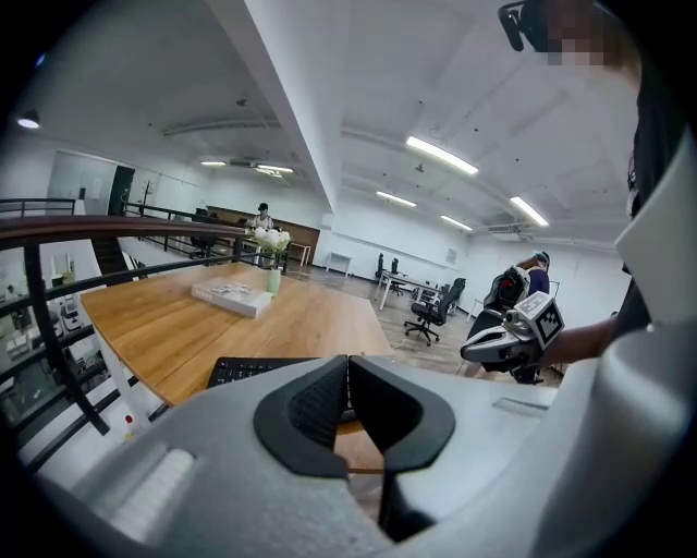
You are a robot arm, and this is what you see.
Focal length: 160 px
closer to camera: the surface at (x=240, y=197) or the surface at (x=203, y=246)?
the surface at (x=203, y=246)
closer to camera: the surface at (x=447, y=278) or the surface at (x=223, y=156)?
the surface at (x=223, y=156)
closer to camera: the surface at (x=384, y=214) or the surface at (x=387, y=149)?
the surface at (x=387, y=149)
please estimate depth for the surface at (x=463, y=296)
around 5.42m
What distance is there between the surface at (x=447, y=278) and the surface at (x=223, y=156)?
around 9.50m
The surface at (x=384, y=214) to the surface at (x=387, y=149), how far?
around 2.62m
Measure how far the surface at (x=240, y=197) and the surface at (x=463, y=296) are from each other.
around 9.26m
